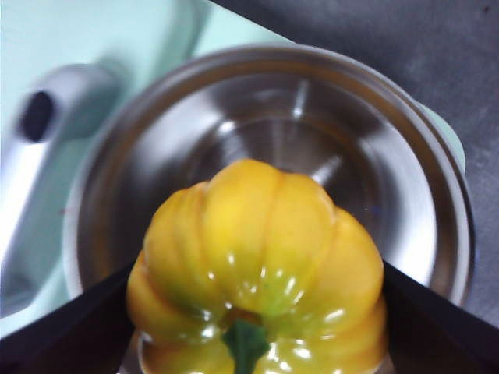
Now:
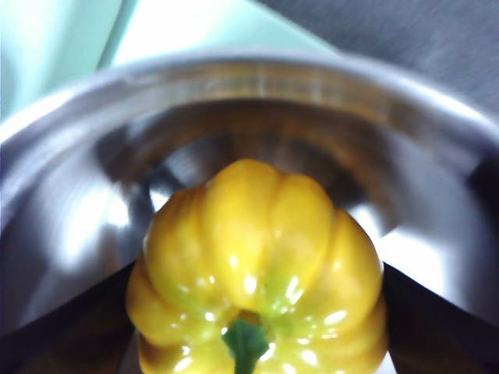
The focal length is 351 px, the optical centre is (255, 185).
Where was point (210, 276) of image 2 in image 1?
moved
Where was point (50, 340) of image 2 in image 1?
on the gripper
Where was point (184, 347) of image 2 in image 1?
moved
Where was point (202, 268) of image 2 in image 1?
moved
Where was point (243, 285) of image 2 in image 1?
moved
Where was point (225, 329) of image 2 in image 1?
moved
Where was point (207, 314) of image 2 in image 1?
moved
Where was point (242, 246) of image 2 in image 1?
moved
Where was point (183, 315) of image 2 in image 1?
moved
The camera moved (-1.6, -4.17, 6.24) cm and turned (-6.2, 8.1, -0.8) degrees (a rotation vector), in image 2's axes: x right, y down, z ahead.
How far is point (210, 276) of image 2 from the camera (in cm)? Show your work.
Same point in image 1: it moved, so can't triangulate
Depth ≈ 8.6 cm
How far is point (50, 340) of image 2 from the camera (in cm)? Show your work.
Same point in image 1: it moves with the camera, so can't triangulate
Depth ≈ 7.5 cm
